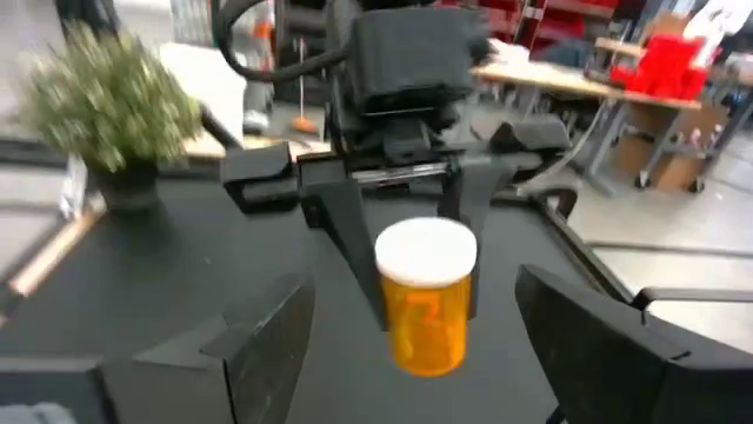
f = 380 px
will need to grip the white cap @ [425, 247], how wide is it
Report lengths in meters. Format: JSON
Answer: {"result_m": 0.042}
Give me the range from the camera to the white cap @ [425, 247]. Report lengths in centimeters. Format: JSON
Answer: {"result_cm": 16.2}
